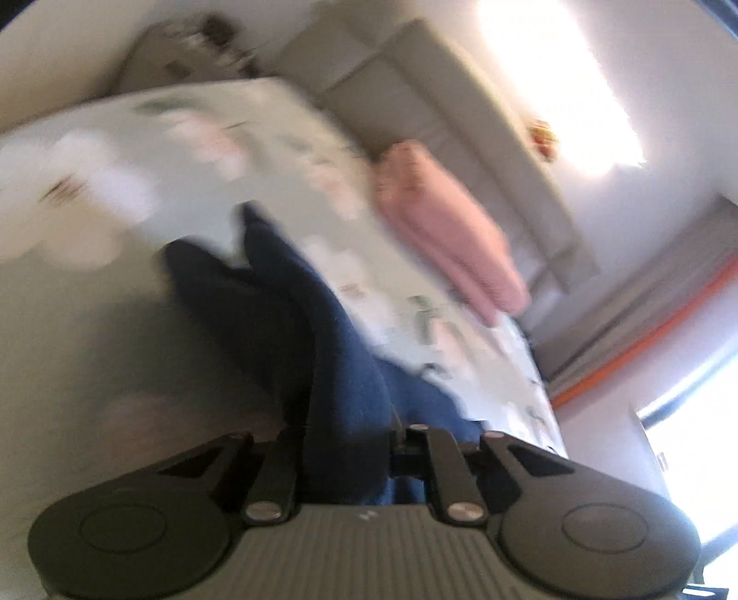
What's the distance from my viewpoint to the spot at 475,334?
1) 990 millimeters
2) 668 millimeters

1

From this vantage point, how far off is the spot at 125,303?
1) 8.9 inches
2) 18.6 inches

1

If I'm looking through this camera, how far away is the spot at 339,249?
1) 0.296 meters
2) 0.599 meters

2

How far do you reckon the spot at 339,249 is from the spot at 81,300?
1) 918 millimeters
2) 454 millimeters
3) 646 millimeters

2

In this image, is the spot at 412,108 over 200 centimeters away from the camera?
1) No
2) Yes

1

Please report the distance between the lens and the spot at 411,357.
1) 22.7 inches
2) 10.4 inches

1

